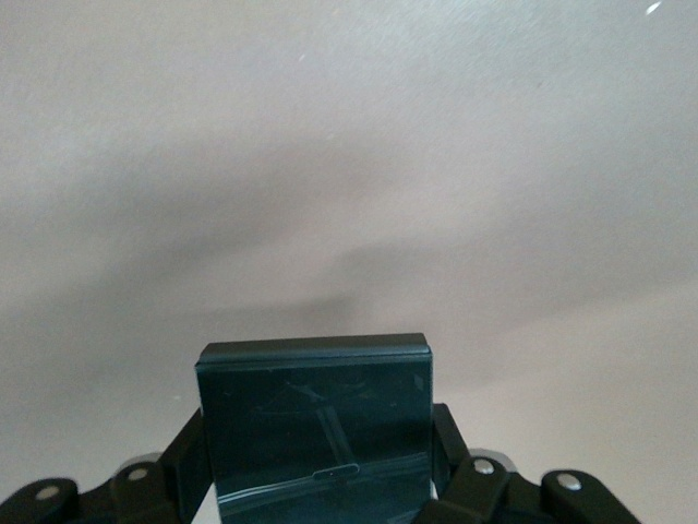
**How much distance separates the camera from the surface at (512, 86)? Report lengths in cm. Number only.**
18.0

**In terms of distance from the camera, by what margin does the surface at (434, 304) exceed the phone seen at (316, 420)? Report lengths in cm. Number only.**
8.4

**Which of the surface at (461, 238) and the surface at (219, 388) is at the front, depth-wise?**
surface at (219, 388)

**camera to the surface at (23, 167) distance pls
Report lengths in cm. Number only.**
17.9

**Give me the range from the camera to the surface at (155, 284). Report lengths in cm. Number only.**
20.1

**Estimate the camera's range to the surface at (118, 243). Report lengths in cm. Number only.**
19.3

